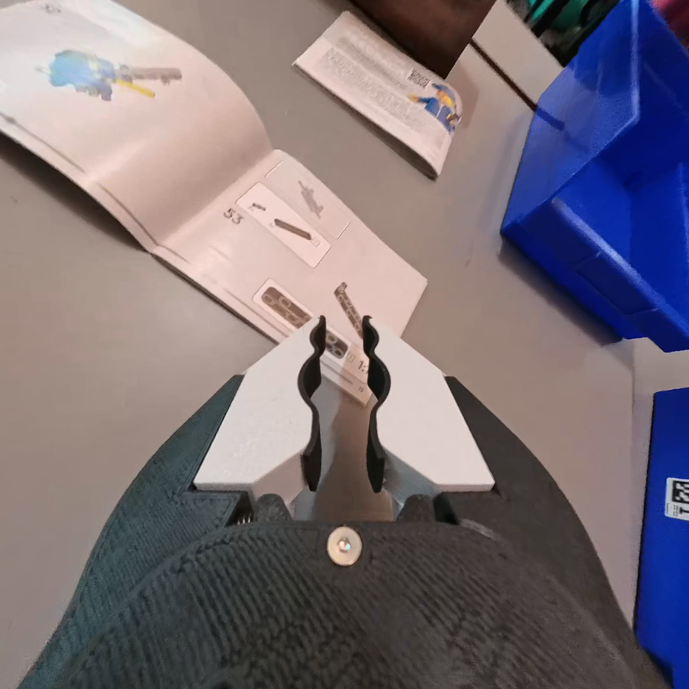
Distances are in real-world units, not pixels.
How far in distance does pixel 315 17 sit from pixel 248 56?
0.090 metres

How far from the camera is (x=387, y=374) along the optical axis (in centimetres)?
9.5

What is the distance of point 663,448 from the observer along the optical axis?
311 millimetres

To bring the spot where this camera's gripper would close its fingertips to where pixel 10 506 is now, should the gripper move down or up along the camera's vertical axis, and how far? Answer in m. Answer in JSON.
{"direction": "down", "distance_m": 0.071}

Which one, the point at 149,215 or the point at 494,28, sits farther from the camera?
the point at 494,28

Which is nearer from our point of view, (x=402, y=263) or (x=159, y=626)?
(x=159, y=626)

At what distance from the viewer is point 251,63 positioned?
196 mm

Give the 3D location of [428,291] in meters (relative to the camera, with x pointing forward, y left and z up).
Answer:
(0.209, -0.061, 0.039)

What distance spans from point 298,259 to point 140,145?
0.286 ft

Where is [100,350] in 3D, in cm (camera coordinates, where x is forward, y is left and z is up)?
(12.3, 10.4, -0.2)

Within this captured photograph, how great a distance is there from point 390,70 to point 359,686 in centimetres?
35.2

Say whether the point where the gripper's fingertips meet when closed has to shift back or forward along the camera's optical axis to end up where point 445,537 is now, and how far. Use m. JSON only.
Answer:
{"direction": "back", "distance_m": 0.102}

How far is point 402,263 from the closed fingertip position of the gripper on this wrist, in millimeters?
79

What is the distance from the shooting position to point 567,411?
23.7 centimetres

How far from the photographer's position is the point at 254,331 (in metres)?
0.150

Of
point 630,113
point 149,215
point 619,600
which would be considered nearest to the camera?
point 149,215

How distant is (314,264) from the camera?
0.173m

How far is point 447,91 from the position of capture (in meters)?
0.263

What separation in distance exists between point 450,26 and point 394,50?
1.92 inches

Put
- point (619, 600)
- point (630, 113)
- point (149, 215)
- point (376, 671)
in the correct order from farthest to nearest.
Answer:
point (619, 600)
point (630, 113)
point (149, 215)
point (376, 671)

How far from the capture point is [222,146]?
155 millimetres

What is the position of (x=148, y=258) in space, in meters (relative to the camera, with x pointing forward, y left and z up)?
(0.140, 0.095, 0.041)

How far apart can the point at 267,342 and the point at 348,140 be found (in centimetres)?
16.9

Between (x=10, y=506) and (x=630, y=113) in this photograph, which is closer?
(x=10, y=506)

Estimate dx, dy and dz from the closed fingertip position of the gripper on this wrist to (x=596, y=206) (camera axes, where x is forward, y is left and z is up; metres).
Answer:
(0.196, -0.304, 0.152)

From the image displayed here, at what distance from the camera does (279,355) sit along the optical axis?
10.3 centimetres

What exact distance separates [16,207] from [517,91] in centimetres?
48.7
